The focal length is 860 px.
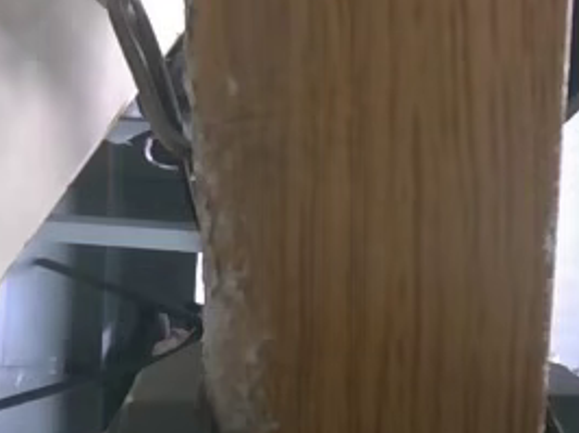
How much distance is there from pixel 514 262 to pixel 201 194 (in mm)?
25

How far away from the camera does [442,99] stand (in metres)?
0.07

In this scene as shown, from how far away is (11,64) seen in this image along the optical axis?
0.802 feet

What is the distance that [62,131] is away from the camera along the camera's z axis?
291 mm

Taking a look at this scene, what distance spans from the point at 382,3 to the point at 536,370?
30 millimetres

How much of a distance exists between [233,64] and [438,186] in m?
0.02

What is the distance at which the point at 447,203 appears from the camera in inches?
2.58

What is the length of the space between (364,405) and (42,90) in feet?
0.74

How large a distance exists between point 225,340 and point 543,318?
2.5 centimetres

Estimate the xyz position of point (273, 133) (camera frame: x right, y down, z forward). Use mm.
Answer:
(-1, -6, 65)

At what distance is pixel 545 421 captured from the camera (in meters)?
0.07

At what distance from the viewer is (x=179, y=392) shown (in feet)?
0.24

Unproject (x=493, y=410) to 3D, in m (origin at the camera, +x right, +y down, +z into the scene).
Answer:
(0.016, 0.015, 0.066)

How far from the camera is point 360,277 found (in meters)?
0.07

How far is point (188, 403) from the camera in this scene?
73mm

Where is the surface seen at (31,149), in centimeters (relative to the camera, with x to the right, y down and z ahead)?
(-7.9, -2.1, 26.4)

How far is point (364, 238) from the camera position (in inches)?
2.57
